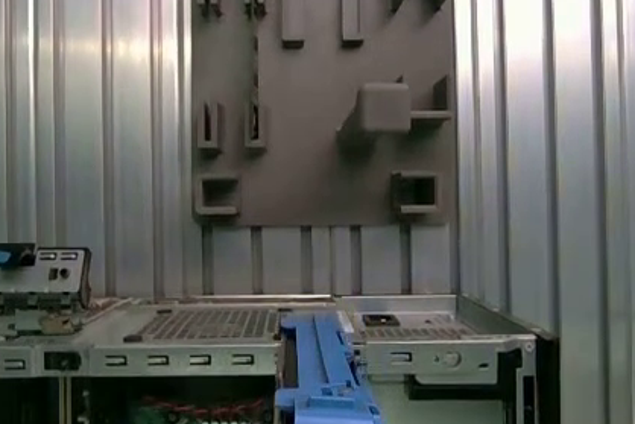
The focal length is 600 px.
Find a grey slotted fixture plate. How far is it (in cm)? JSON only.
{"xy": [325, 60], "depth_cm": 47.3}
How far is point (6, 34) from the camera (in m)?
0.485
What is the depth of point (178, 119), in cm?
48.4
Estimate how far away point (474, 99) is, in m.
0.485
